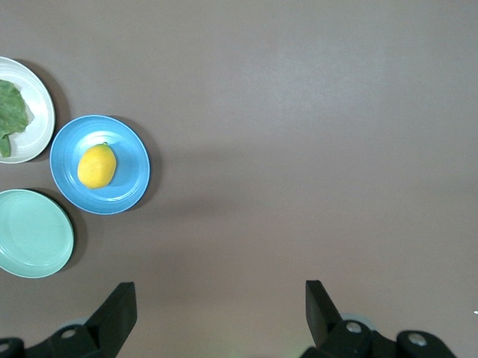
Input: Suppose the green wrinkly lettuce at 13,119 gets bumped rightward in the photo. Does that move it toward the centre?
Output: Yes
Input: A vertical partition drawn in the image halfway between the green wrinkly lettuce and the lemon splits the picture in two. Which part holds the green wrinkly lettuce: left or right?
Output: Left
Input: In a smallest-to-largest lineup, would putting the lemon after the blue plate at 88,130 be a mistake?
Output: Yes
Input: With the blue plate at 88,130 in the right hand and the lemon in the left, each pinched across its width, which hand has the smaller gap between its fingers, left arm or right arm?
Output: Left arm
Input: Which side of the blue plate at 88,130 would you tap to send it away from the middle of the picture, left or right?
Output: Right
